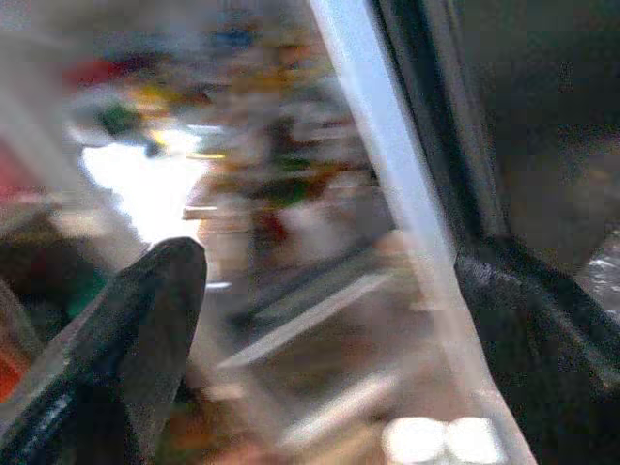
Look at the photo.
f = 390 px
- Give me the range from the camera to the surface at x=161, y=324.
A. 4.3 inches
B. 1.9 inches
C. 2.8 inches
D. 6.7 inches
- C
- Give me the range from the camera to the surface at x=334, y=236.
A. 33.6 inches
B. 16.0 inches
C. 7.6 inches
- A
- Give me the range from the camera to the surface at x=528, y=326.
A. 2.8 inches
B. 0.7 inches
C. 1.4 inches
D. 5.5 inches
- A
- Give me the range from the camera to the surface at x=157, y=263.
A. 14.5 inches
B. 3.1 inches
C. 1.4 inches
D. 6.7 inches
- B
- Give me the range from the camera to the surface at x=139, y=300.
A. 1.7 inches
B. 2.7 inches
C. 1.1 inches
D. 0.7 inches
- B
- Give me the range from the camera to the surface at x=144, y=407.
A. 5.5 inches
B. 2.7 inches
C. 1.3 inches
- B
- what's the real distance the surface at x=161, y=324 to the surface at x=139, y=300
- 0.3 inches
